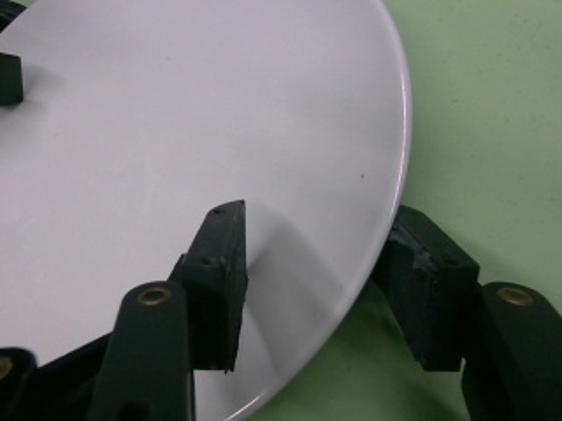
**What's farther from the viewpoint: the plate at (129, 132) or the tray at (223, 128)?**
plate

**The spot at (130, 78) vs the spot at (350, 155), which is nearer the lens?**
spot at (350, 155)

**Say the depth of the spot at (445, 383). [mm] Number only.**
93

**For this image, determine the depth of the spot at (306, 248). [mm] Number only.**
90

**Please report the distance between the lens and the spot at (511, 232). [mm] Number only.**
101

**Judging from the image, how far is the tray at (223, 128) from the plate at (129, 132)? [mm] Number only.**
45

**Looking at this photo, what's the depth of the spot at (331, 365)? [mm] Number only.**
102

